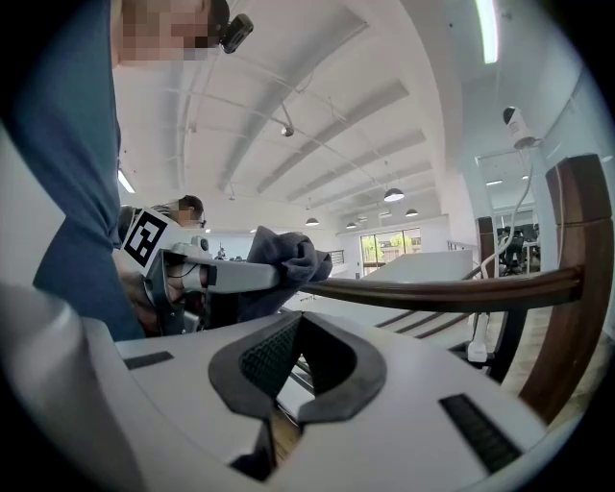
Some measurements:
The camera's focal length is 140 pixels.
[request] For this image, determine the depth of the cloth at x=283, y=258. Give it in m. Number only.
[reply] 0.16
[request] What depth would a depth sensor at the camera report for the spot at x=195, y=127? Give it in m. Number only.
[reply] 1.85
[request] At what distance from the camera does the spot at x=411, y=170 appear? Give it in m. Number only.
[reply] 3.89
[request] Which would the camera see as farther away: the spot at x=309, y=231 or the spot at x=343, y=165?
[reply] spot at x=309, y=231
[request] What's the range from the camera to the spot at x=215, y=207? Give it in m. Number only.
[reply] 4.45
[request] How much extra depth does the spot at x=309, y=133 have over the spot at x=247, y=294? Give it in m. Number only.
[reply] 2.71
